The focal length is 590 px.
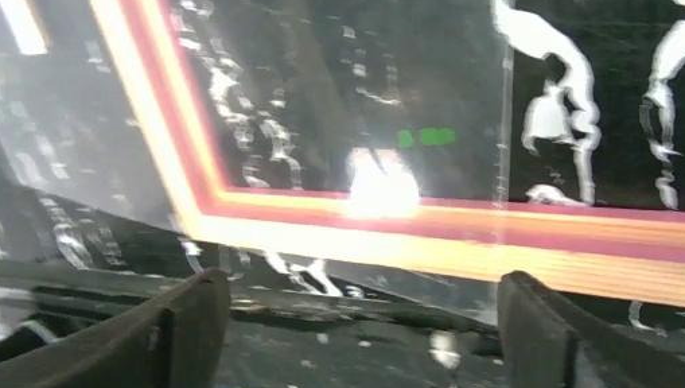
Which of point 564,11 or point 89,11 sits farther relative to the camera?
point 89,11

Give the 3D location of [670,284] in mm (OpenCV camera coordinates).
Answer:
(96, 27, 162)

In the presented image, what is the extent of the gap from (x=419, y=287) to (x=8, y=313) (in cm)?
47.0

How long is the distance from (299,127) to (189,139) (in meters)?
0.06

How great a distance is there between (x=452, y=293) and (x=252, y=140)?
4.28 inches

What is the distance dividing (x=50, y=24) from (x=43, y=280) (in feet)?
0.82

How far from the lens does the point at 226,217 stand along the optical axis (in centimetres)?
27.2

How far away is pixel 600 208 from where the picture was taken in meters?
0.18

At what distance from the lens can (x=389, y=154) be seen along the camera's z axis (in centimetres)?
22.0

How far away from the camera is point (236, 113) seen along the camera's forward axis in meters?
0.26

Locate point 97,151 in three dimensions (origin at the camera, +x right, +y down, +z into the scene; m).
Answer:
(-0.136, -0.023, 0.338)

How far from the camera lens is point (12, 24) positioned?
1.036ft

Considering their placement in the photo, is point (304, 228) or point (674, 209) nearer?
point (674, 209)

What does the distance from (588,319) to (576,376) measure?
0.052 feet

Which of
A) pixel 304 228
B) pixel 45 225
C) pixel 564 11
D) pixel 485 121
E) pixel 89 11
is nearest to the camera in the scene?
pixel 564 11

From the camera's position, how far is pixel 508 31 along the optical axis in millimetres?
174

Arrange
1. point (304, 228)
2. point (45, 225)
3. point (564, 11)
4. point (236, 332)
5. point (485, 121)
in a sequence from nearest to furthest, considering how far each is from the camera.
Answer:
point (564, 11) < point (485, 121) < point (304, 228) < point (236, 332) < point (45, 225)

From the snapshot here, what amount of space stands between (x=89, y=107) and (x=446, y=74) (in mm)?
210

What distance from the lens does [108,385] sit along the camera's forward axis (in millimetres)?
90

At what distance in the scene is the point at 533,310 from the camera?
0.12 meters

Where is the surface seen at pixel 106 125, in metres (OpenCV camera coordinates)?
(-0.123, -0.035, 0.319)

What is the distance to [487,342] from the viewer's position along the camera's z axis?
0.787 ft

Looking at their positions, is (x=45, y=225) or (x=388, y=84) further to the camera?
(x=45, y=225)
